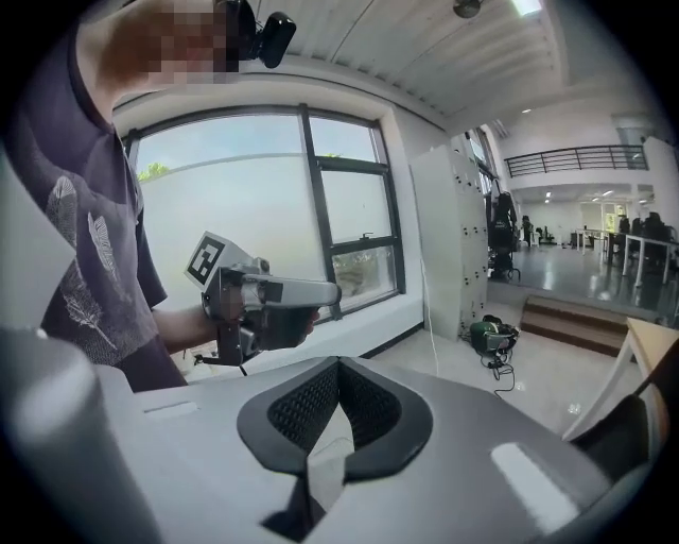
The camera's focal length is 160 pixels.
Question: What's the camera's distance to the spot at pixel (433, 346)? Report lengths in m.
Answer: Somewhere near 1.37 m.

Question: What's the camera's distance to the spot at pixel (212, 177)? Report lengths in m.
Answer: Somewhere near 1.00 m.

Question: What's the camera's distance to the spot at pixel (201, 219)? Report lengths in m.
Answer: Somewhere near 1.01 m.

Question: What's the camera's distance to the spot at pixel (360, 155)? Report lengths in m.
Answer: Somewhere near 1.52 m.

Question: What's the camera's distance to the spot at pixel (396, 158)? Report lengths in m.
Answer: Somewhere near 1.49 m.

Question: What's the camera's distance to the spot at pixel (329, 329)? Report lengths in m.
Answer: Somewhere near 1.40 m.

